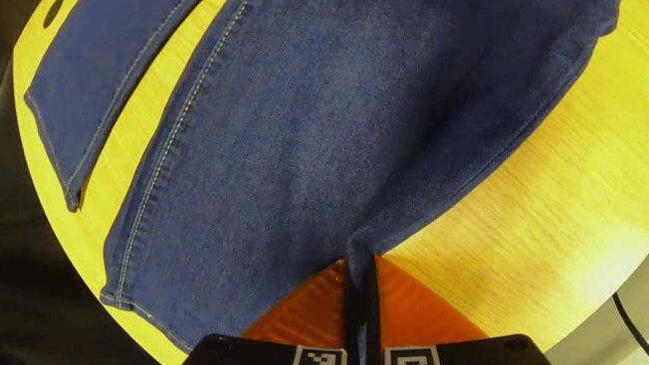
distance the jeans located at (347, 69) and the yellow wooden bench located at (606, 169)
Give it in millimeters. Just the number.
130
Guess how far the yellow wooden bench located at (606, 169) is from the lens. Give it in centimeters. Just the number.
10.0
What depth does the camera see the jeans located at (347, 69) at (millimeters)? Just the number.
130
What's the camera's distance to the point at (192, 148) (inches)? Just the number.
6.2
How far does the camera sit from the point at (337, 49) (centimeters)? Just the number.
13.1
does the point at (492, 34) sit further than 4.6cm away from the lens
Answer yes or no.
yes
